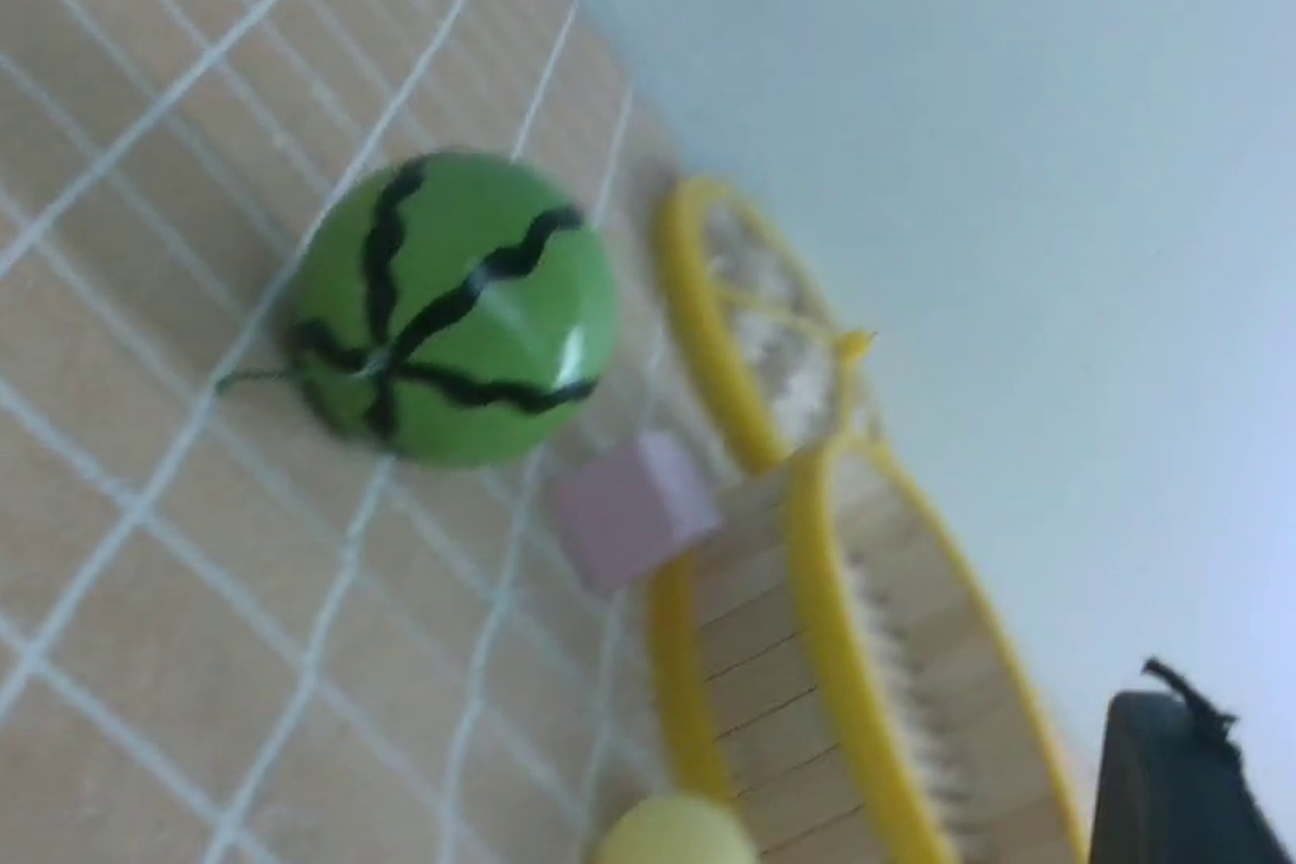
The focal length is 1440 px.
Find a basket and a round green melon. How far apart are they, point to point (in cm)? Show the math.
Basket: at (845, 697), depth ≈ 41.8 cm
Round green melon: at (455, 279), depth ≈ 31.9 cm
Offset across the image ≈ 14.3 cm
Depth offset = 41.8 − 31.9 = 9.9 cm
Total distance = √(offset across the image² + depth offset²) = √(14.3² + 9.9²) = 17.4 cm
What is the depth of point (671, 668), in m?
0.448
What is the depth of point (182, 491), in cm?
28.9
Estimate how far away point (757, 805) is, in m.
0.424
